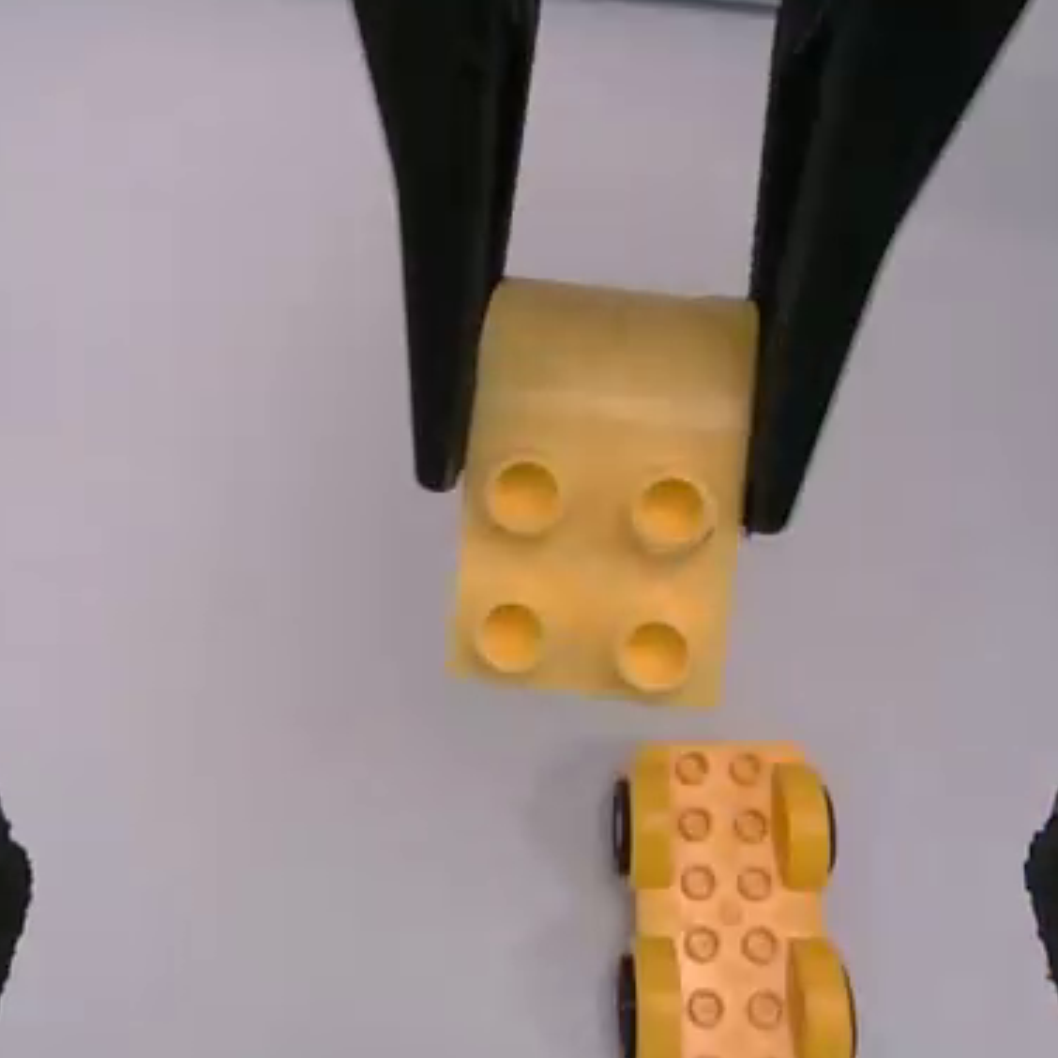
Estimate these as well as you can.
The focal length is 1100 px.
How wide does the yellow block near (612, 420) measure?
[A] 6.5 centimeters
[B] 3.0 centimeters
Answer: [B]
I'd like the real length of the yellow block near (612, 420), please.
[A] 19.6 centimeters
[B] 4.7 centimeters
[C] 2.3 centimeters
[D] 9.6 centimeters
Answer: [B]
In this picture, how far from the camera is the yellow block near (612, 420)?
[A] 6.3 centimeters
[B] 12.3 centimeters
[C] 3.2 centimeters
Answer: [B]
